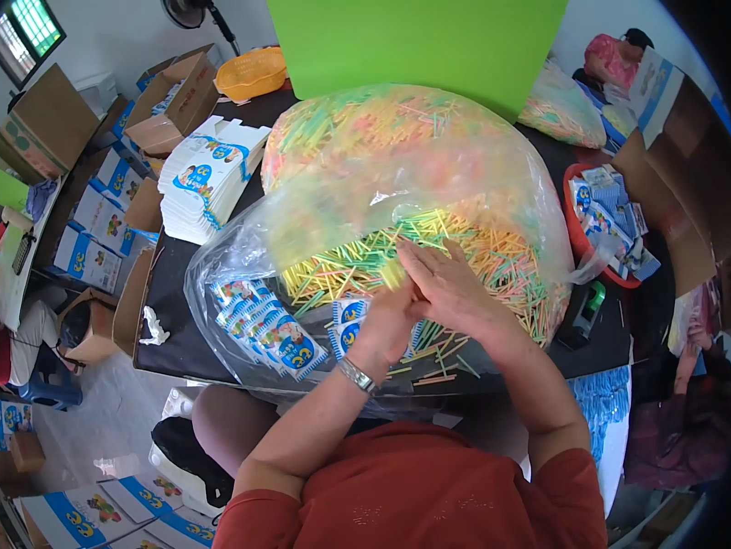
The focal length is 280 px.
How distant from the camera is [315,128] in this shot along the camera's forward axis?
1.443 ft

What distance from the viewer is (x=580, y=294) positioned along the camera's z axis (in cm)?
41.1

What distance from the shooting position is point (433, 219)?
0.481m

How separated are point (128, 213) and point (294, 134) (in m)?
0.841

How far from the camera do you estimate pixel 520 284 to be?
444 mm

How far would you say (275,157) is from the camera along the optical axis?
457mm

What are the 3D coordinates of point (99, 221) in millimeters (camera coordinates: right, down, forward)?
(-1333, -292, 917)

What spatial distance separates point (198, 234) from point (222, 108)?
475mm

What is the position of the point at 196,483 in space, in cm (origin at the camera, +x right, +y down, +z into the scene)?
(-42.4, 54.9, 47.4)

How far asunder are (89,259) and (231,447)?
4.418 ft

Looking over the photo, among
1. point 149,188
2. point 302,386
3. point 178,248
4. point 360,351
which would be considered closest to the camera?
point 360,351

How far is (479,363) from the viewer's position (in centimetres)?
42.4

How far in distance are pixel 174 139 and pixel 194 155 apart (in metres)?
0.392

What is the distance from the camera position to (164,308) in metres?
0.442

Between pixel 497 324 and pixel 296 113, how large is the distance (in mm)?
480

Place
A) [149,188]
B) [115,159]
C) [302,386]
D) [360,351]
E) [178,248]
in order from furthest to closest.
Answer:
[115,159] → [149,188] → [178,248] → [302,386] → [360,351]

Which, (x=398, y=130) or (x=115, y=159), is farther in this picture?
(x=115, y=159)

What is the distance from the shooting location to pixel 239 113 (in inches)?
25.78

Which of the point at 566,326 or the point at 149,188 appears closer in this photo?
the point at 566,326

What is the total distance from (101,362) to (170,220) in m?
1.128

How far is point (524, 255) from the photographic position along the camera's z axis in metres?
0.449

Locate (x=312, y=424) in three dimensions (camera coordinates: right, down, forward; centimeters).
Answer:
(-5.7, 17.1, 28.3)
